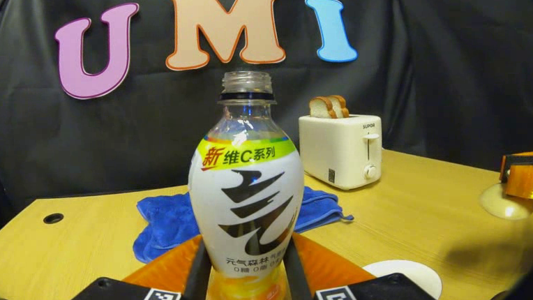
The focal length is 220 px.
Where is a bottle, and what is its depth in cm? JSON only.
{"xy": [246, 171], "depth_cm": 8.2}
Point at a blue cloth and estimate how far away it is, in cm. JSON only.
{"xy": [172, 227], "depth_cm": 27.4}
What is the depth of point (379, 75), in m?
0.733
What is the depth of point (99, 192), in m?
0.488
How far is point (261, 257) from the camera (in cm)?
9.5
